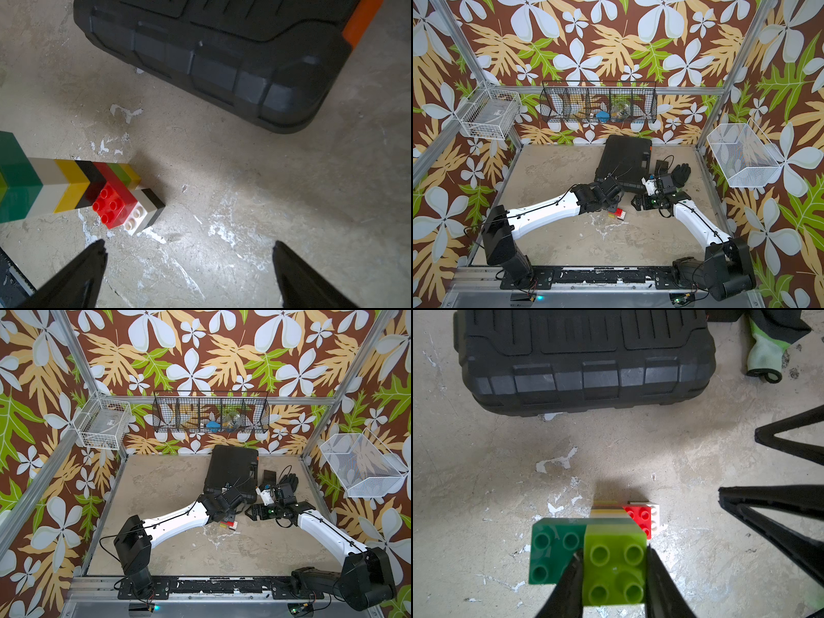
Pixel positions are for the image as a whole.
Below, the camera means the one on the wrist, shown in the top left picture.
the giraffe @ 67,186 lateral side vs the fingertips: left
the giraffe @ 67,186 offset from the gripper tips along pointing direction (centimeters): 5
